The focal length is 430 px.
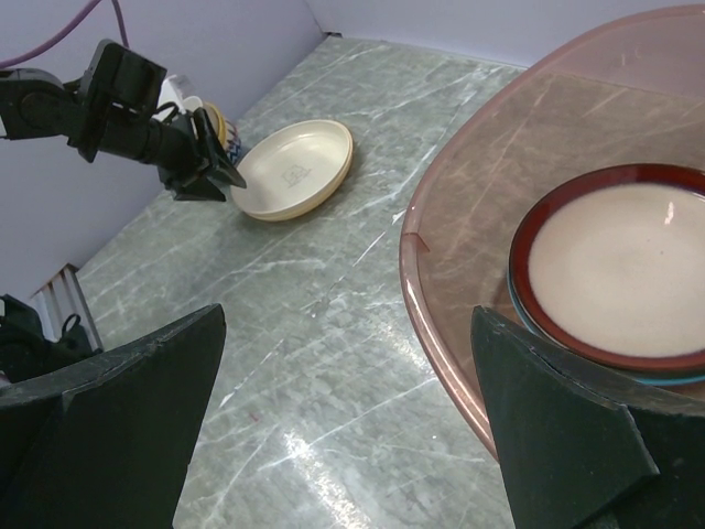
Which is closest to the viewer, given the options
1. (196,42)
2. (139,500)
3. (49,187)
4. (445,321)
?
(139,500)

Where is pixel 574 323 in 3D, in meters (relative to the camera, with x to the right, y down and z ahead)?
(0.181, 0.052, 0.365)

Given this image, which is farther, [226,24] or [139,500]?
[226,24]

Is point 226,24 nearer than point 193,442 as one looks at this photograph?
No

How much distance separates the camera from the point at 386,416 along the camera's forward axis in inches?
16.27

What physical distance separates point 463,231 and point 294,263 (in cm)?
28.5

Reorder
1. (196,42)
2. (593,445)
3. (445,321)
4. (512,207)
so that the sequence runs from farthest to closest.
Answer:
(196,42), (512,207), (445,321), (593,445)

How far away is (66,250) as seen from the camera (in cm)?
82.4

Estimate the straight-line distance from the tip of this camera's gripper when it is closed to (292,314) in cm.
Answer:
39.4

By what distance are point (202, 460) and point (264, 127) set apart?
1.918 ft

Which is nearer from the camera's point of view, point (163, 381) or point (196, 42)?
point (163, 381)

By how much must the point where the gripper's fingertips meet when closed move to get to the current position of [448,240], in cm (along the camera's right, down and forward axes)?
(7.4, -3.5, 18.8)

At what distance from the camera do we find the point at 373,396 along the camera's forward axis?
16.89 inches

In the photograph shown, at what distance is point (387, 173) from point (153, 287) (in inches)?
16.08

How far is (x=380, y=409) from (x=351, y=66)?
64.0cm

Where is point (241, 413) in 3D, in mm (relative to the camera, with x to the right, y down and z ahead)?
(-133, 169, 483)

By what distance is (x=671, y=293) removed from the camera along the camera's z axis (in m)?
0.355

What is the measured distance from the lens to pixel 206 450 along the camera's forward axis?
47.6cm

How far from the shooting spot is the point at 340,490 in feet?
1.285

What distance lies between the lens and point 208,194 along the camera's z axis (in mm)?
638

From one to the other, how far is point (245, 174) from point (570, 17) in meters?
0.496

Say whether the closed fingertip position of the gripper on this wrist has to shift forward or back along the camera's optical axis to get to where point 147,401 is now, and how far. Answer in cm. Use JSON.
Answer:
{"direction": "back", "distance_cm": 5.2}

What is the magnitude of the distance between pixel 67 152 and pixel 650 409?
2.999ft

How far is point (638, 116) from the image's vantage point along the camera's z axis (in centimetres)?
38.6

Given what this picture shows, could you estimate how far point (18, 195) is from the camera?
739mm

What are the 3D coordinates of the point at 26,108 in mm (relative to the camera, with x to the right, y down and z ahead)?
(-334, -154, 429)

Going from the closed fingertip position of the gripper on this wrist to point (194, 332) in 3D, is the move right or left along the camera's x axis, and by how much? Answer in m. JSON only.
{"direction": "left", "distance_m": 0.042}
